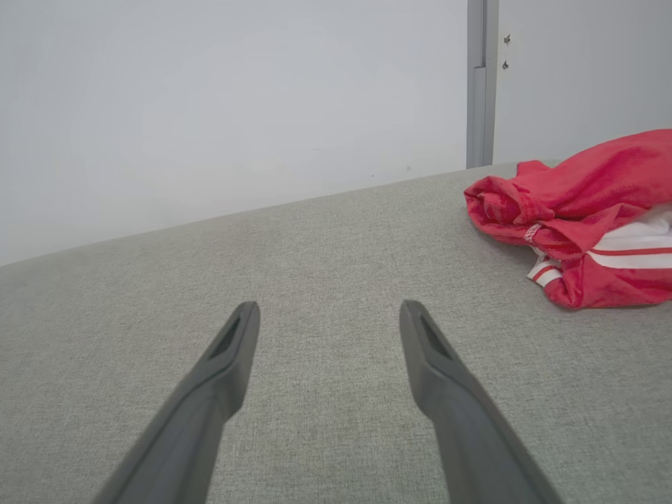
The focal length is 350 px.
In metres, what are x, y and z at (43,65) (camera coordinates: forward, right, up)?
(0.514, -0.465, 0.297)

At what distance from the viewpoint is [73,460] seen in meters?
0.206

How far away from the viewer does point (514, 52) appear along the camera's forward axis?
1.988 feet

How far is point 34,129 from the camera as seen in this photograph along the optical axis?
566 mm

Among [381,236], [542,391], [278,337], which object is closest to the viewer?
[542,391]

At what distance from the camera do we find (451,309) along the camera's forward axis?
24.9cm

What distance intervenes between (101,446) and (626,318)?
13.36 inches

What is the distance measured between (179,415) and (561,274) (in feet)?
0.835

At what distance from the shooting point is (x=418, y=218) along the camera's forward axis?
35.7 centimetres

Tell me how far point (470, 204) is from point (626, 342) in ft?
0.559

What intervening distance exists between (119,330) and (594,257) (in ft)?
1.194

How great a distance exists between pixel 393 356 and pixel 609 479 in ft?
0.380

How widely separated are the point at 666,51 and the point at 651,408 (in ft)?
2.463

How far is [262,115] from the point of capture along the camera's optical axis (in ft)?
1.897

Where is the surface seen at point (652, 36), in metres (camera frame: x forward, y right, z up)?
(0.596, 0.554, 0.377)

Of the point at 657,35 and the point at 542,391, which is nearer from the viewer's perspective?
the point at 542,391

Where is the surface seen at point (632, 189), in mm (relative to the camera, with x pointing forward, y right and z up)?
(238, 201, 43)

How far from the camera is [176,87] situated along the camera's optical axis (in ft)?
1.799

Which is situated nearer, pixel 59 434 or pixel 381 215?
pixel 59 434

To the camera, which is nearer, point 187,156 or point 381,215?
point 381,215

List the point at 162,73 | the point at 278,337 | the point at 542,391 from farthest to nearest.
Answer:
the point at 162,73, the point at 278,337, the point at 542,391

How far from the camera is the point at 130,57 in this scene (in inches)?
20.45

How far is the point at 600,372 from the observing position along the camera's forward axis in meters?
0.195
